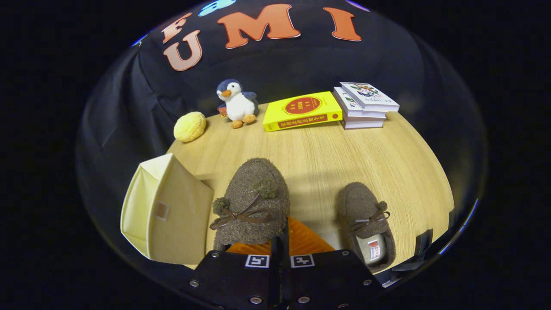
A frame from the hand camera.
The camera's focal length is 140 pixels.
Operator: Quick one: depth of the plush penguin located at (236,103) in centimetres? Round it. Number only.
Robot: 48
Operator: Which is further into the scene, the wooden table located at (344,159) or the cloth box located at (165,213)?
Robot: wooden table
Operator: Please tell me the depth of point (173,215) as seen from the camera. [centimetres] Round it. Number only.
Robot: 18
Operator: Let me know the depth of point (253,196). [centimetres] Round it. Number only.
Robot: 12
Operator: Between point (209,202) and point (236,249), what's closest to the camera?
Robot: point (236,249)
Operator: Give the depth of point (182,135) relative to the camera. [centimetres] Round it. Number only.
Robot: 50
